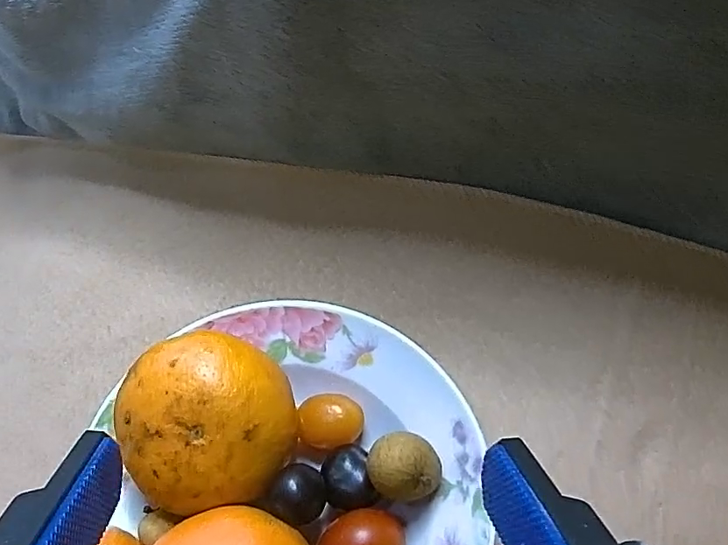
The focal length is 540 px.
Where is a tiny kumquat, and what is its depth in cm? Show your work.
Pixel: (329, 420)
Edge pixels: (298, 424), (365, 421)
Size in the image = sqrt((365 - 298)^2 + (424 - 421)^2) = 67 px
Real size ≈ 2.6 cm
Distance = focal length * real size / size in the image = 540 * 2.6 / 67 = 21.0 cm
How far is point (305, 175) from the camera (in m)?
0.309
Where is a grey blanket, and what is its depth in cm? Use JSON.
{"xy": [470, 8], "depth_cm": 17.1}
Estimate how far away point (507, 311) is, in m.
0.241
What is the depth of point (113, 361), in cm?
29.2
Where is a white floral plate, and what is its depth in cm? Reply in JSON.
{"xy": [434, 410], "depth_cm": 21.0}
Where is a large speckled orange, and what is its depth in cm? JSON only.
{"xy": [204, 422], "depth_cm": 18.9}
